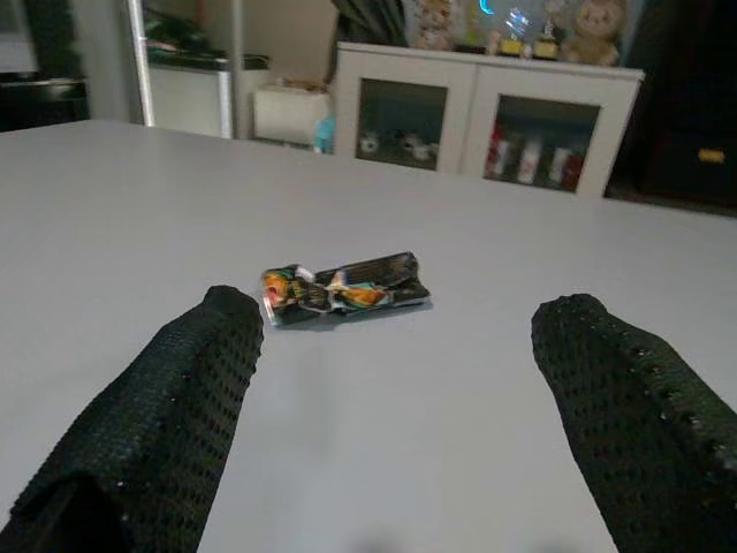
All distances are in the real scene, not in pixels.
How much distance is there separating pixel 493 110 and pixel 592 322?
3.684 feet

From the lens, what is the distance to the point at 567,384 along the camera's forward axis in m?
0.091

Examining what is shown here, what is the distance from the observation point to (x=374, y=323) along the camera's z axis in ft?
1.059

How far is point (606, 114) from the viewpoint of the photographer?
40.67 inches

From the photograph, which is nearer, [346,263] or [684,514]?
[684,514]

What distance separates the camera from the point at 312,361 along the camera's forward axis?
0.913 ft

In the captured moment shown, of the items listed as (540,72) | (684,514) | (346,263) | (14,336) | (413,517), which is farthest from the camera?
(540,72)

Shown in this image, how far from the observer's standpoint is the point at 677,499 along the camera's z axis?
62 millimetres

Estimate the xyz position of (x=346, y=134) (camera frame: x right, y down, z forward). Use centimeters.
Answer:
(-5.7, -35.8, 123.2)

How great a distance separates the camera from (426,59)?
1103mm

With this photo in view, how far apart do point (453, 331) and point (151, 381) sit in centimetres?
27.4

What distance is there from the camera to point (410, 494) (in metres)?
0.196

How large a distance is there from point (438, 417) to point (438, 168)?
1025 mm

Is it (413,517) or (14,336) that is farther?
(14,336)

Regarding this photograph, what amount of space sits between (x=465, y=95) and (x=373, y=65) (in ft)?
0.785

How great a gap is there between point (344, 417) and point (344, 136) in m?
1.088

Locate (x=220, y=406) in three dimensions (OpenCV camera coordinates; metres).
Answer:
(-0.025, 0.024, 0.079)

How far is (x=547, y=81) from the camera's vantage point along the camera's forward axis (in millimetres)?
1043

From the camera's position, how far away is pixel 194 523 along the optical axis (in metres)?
0.069

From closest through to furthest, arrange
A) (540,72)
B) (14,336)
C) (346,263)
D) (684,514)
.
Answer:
(684,514) → (14,336) → (346,263) → (540,72)

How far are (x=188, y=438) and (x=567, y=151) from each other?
3.937 feet

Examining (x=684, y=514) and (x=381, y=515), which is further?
(x=381, y=515)

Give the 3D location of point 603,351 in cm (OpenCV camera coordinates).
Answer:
(4.0, 1.4, 7.8)
